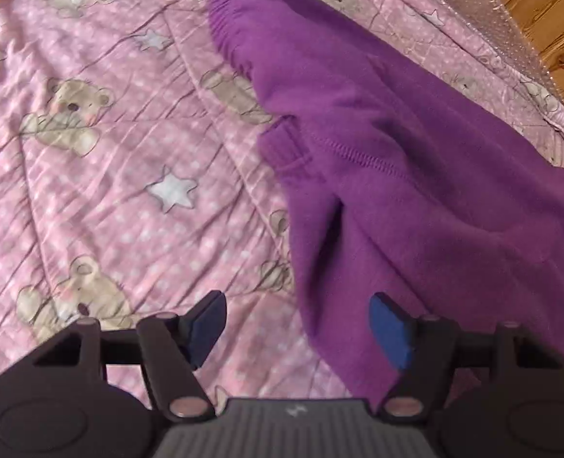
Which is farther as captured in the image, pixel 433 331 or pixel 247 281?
pixel 247 281

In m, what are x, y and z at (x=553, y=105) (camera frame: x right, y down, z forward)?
(0.385, -0.175, 0.386)

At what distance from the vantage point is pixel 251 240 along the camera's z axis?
194 mm

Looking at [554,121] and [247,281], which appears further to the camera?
[554,121]

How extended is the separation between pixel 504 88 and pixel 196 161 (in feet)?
1.322

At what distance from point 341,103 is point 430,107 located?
139mm

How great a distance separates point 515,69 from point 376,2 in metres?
0.218

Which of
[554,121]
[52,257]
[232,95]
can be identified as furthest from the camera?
[554,121]

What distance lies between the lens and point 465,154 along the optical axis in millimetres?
280

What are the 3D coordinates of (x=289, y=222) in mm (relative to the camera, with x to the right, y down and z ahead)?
(4, -3, 192)

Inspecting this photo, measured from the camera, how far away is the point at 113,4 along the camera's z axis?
0.219 m

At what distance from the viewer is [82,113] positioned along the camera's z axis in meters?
0.183

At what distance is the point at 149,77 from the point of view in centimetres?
20.9

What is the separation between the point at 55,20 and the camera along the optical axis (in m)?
0.196

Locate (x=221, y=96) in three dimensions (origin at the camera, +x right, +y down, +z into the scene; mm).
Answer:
(-40, -86, 223)

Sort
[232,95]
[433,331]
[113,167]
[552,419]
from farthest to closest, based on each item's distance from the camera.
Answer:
[232,95] > [113,167] > [433,331] > [552,419]

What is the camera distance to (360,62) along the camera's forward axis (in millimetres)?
208

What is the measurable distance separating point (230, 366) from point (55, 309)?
0.090 m

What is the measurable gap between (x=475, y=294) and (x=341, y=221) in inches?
3.51

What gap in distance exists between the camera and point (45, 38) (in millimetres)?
188

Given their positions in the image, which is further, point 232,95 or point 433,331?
point 232,95

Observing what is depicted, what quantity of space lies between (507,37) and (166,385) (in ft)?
1.634

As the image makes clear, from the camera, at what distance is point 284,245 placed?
200 millimetres
